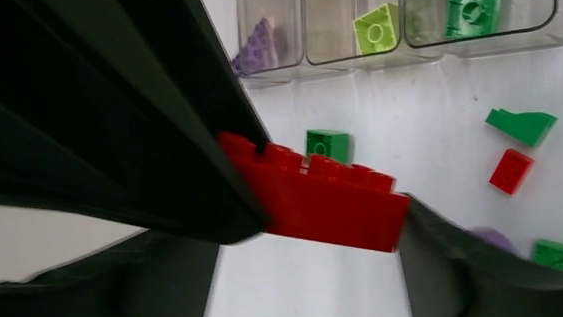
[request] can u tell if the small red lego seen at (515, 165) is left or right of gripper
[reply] right
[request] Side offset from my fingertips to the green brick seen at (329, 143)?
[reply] 1.3 centimeters to the right
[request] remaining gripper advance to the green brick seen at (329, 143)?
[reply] 13.5 centimeters
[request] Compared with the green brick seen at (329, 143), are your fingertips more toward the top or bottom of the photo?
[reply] bottom
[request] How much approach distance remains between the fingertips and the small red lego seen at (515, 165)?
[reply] 6.2 centimeters
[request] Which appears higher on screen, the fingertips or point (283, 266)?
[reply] the fingertips
